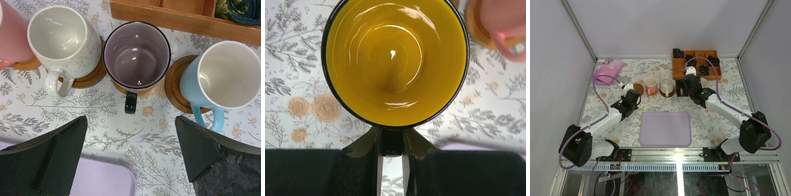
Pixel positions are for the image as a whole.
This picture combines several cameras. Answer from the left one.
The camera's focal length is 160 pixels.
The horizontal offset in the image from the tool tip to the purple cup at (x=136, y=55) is 0.3 inches to the right.
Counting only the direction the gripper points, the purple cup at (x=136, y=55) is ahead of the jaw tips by 6.4 inches.
